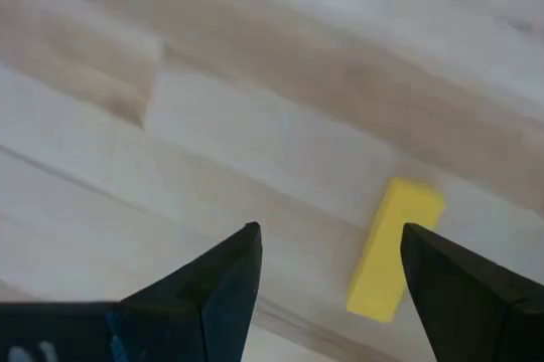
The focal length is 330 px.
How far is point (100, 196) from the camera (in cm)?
18.5
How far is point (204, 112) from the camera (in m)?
0.162
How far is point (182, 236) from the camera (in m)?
0.187
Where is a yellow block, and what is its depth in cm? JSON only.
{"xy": [411, 202], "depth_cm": 15.3}
